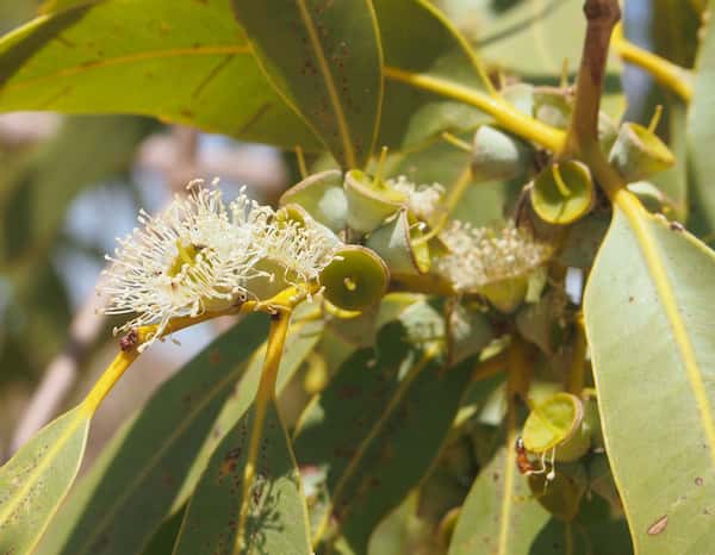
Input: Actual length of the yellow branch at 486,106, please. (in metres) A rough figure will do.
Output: 0.03 metres
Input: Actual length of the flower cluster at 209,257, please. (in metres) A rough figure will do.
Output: 0.03 metres
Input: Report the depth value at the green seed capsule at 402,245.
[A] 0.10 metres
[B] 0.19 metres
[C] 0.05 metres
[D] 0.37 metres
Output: [B] 0.19 metres
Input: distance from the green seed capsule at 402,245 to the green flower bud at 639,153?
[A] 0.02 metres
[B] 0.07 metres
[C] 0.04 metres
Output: [C] 0.04 metres
